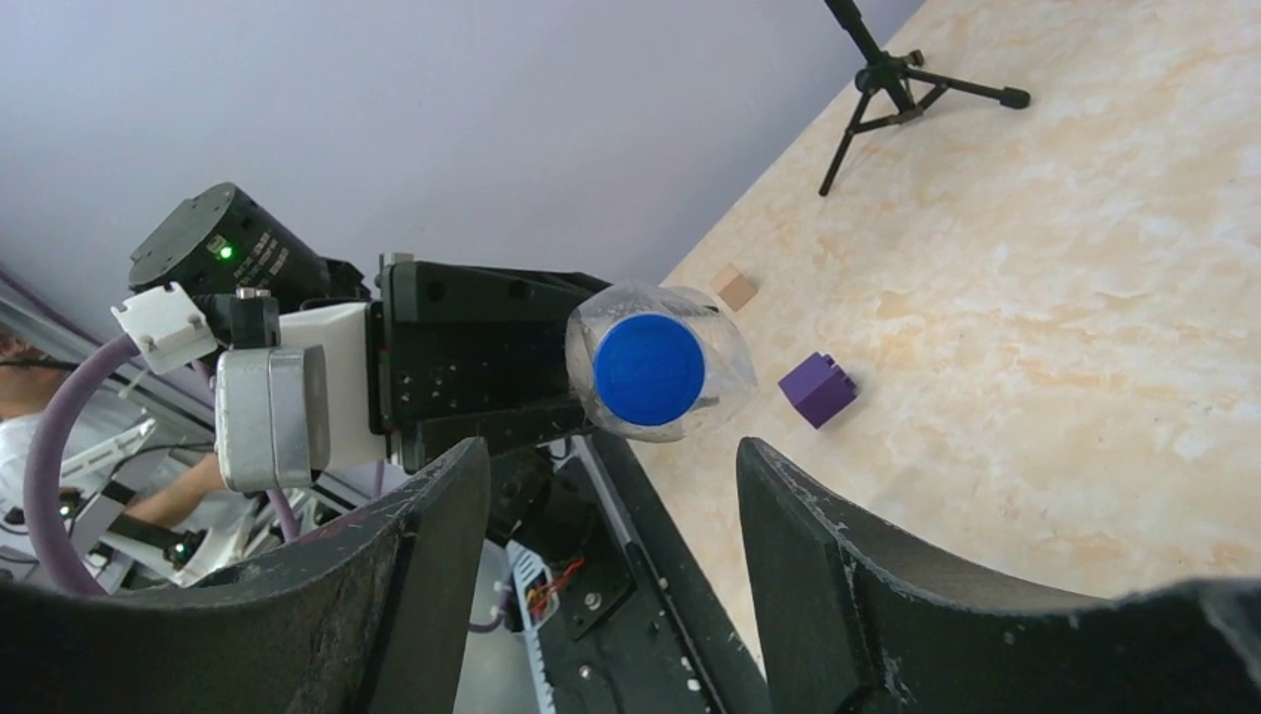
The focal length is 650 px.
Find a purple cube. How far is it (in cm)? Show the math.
Position in the image: (821, 390)
Endpoints: (800, 365), (838, 411)
Size in pixels = √((838 - 800)² + (411 - 365)²) = 60 px
Actual size ≈ 4.2 cm
Depth = focal length · actual size / size in pixels = 650 · 4.2 / 60 = 45.5 cm
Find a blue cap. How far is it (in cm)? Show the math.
Position in the image: (650, 356)
Endpoints: (649, 314), (649, 426)
Size in pixels = 426 - 314 = 112 px
Actual size ≈ 2.9 cm
Depth = focal length · actual size / size in pixels = 650 · 2.9 / 112 = 16.8 cm
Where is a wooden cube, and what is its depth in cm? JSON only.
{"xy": [733, 286], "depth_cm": 62.6}
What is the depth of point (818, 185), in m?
0.669
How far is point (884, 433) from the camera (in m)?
0.430
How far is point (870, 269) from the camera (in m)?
0.536
